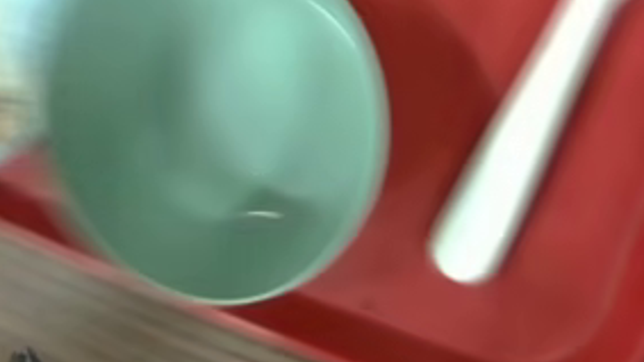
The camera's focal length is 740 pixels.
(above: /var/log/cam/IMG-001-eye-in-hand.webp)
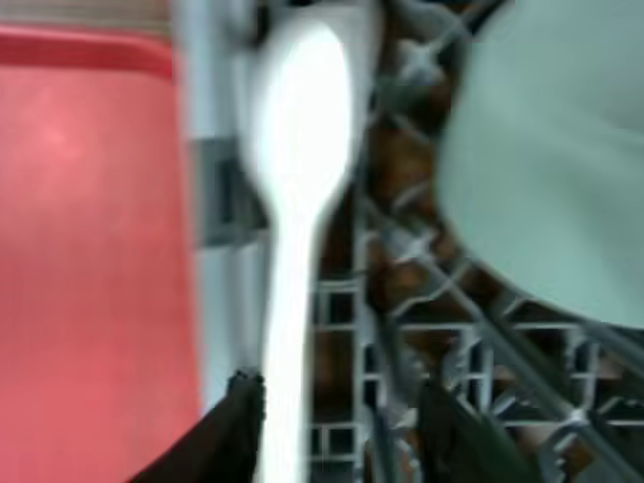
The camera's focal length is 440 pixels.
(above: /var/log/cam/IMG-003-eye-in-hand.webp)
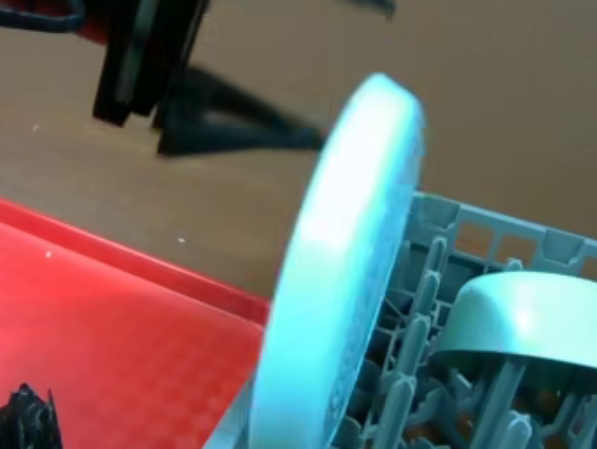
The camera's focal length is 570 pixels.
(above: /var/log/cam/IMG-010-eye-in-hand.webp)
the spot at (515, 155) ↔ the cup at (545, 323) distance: 13.2 inches
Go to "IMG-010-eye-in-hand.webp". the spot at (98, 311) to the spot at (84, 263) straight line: 2.5 inches
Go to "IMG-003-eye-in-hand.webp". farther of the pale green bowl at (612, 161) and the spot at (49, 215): the spot at (49, 215)
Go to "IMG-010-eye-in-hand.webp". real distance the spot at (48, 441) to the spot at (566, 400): 13.7 inches
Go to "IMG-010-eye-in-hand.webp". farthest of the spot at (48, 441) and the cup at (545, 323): the cup at (545, 323)
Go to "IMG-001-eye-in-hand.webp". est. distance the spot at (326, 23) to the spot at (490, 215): 3.2 inches
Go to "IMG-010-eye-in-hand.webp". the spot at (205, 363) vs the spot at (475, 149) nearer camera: the spot at (205, 363)
